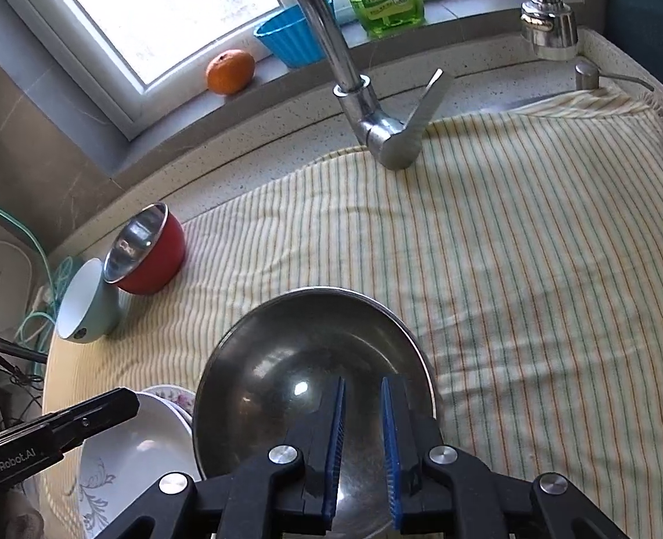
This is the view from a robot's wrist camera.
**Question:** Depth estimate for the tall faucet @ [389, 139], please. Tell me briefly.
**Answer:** The tall faucet @ [389, 139] is at a depth of 29.2 centimetres.

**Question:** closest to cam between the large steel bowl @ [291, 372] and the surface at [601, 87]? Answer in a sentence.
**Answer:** Between the large steel bowl @ [291, 372] and the surface at [601, 87], the one more in the foreground is the large steel bowl @ [291, 372].

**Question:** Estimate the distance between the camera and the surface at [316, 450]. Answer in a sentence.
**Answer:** The distance from the camera to the surface at [316, 450] is 8.1 centimetres.

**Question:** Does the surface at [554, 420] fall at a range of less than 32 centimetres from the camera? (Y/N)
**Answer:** Y

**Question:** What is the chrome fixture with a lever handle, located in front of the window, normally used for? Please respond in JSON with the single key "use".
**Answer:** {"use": "dispensing water"}

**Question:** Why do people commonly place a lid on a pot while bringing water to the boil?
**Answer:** A lid traps heat and steam, so the water boils sooner.

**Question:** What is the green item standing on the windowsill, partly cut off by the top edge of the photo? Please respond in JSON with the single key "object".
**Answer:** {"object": "bottle"}

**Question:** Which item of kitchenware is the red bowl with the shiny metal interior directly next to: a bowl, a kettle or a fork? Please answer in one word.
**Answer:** Bowl

